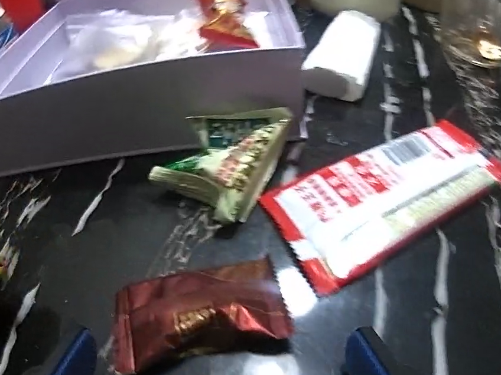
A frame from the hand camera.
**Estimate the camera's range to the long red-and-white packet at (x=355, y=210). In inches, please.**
about 6.1 inches

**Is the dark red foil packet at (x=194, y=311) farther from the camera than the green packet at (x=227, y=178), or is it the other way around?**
the green packet

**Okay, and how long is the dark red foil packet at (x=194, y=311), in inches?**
about 2.7 inches

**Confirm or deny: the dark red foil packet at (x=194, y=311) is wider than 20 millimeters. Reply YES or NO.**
YES

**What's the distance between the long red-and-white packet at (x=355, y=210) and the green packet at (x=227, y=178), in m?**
about 0.060 meters

